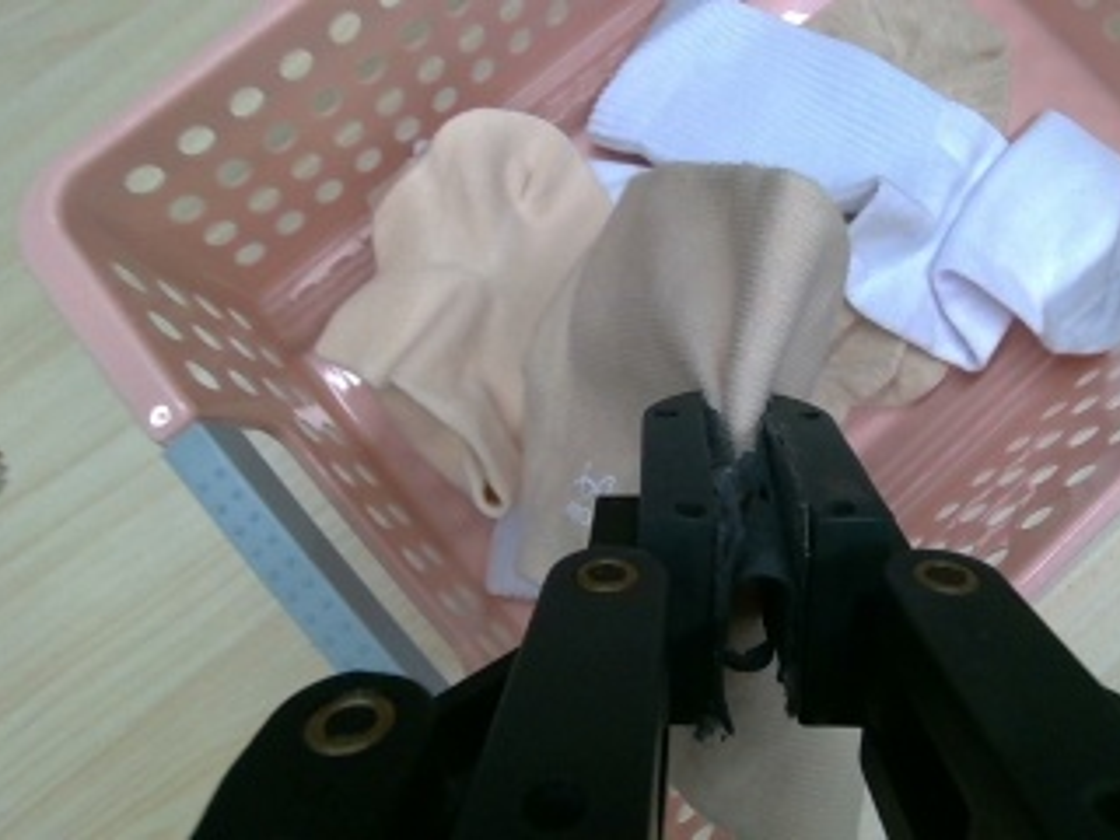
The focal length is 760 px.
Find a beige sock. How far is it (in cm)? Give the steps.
Pixel: (491, 215)
Edge pixels: (410, 438), (518, 113)
Apparent span = √((518 - 410)² + (438 - 113)²) = 342 px
True span ≈ 9.9 cm
Distance from the camera = focal length · true span / apparent span = 760 · 9.9 / 342 = 22.0 cm
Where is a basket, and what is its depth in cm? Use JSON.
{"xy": [197, 218], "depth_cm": 20.1}
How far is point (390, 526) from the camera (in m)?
0.205
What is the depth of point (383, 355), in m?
0.191
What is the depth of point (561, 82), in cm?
25.3
